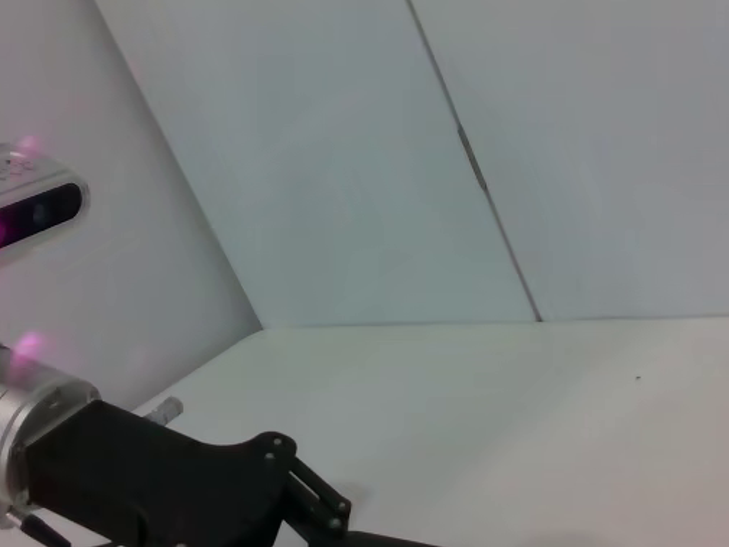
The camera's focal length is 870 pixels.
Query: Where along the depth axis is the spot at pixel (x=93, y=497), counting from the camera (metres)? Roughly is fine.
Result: Maybe 0.33 m.
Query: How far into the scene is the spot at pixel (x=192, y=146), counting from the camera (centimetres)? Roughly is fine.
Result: Estimated at 88 cm.
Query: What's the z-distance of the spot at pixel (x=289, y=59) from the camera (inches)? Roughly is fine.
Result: Depth: 28 in.
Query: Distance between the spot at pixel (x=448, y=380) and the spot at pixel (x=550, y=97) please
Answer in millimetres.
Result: Best guess: 204 mm.
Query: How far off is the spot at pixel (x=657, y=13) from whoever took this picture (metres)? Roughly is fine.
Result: 0.47 m.
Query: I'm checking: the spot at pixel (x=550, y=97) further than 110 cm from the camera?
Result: no
